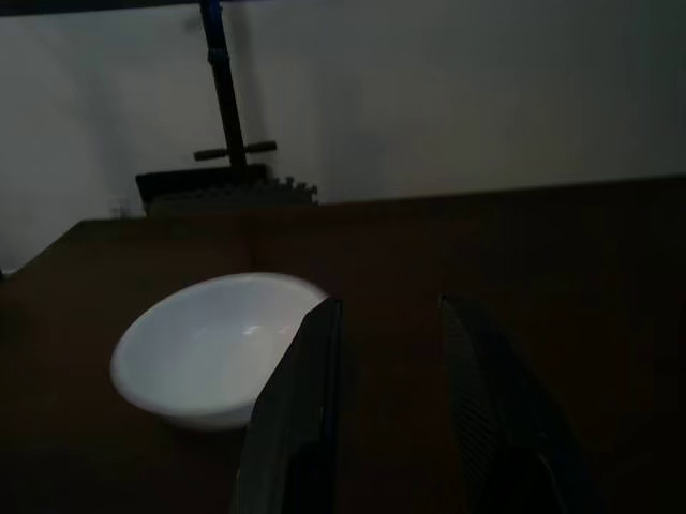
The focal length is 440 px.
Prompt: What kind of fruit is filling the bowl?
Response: The bowl does not contain any fruit; it appears to be empty.

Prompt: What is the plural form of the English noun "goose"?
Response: Geese

Prompt: Is pixel x=446, y=276 nearer to the camera than pixel x=272, y=338, or the other way round? Reply in plain English.
Response: From the camera's viewpoint, the closer of pixel x=272, y=338 and pixel x=446, y=276 is pixel x=272, y=338.

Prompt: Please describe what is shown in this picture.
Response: In a dimly lit room, a white bowl rests on a dark brown table in front of a pale wall, with the two dark fingers of a gripper in the foreground.

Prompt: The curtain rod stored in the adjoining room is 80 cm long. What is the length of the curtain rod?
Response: 80 cm

Prompt: Checking: how far is the bowl at pixel x=210, y=348 from my camera right now? No need to be exact. Reply in plain English.
Response: Measured from the camera, the bowl at pixel x=210, y=348 is 333 mm away.

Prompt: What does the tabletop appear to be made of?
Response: Dark brown wood

